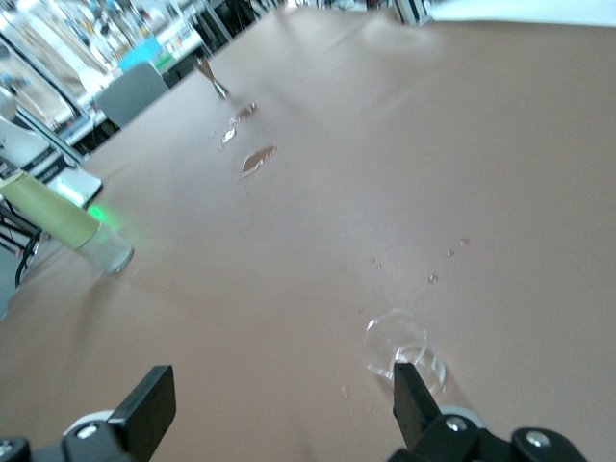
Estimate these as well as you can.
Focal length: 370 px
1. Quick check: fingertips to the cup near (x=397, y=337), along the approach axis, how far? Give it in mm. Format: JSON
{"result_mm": 161}
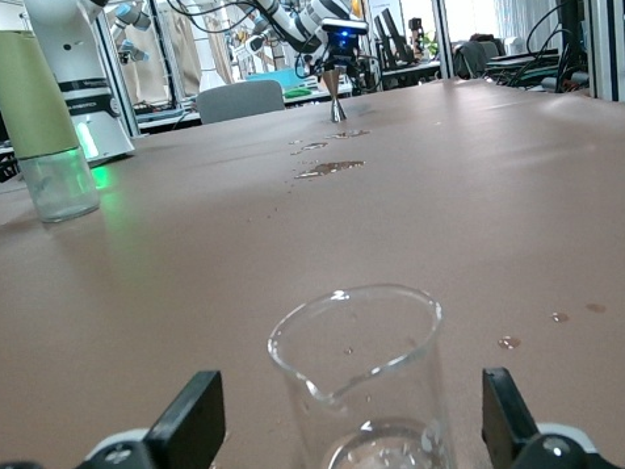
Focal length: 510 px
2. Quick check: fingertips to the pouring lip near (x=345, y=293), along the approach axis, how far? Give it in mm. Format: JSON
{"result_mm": 136}
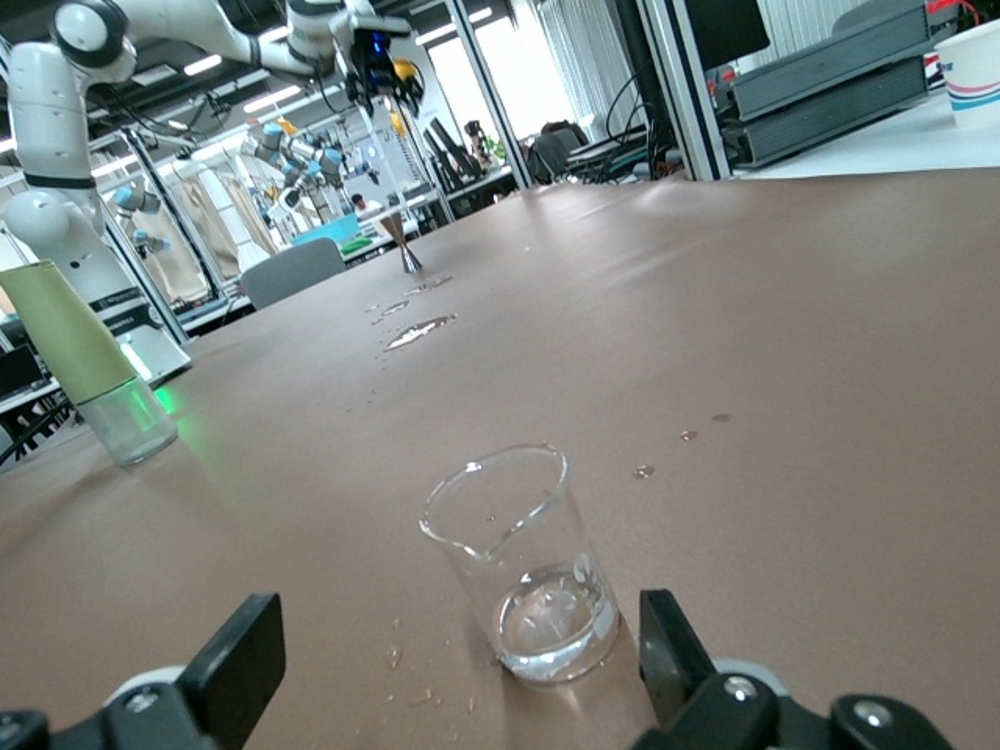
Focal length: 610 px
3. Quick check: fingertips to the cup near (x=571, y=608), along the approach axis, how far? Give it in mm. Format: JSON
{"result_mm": 19}
